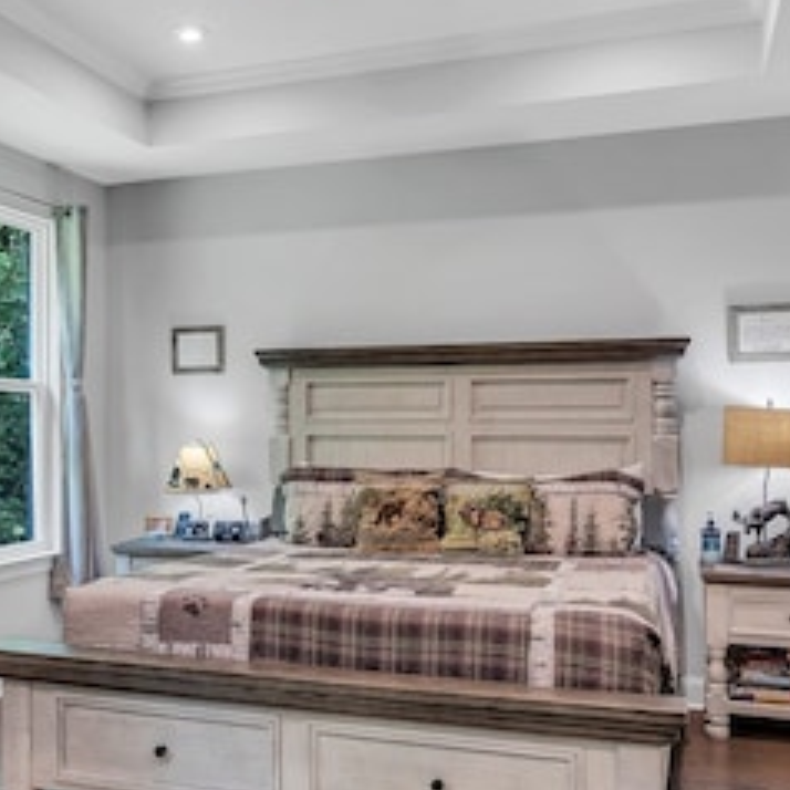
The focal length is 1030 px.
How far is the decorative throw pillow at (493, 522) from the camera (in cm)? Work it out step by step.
Edge pixels: (443, 517), (531, 517)
True size ≈ 35.5 cm
Apparent size = 531 - 443 = 88 px
Distance from the camera = focal length × true size / apparent size = 1030 × 35.5 / 88 = 415.5 cm
